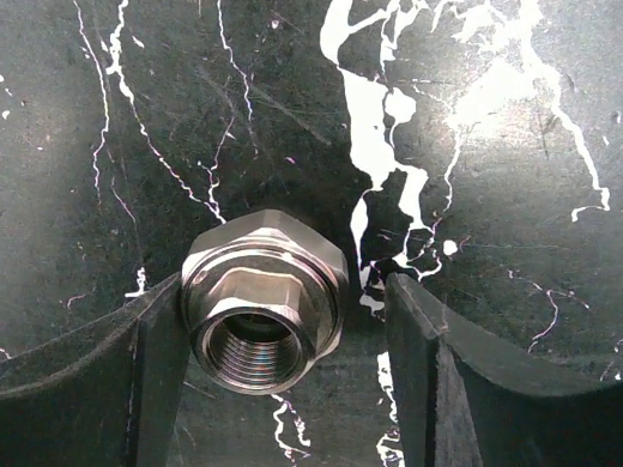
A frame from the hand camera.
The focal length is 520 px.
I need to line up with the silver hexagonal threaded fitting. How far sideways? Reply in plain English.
Laterally, the silver hexagonal threaded fitting lies away from the gripper tips by 0.4 centimeters to the left.

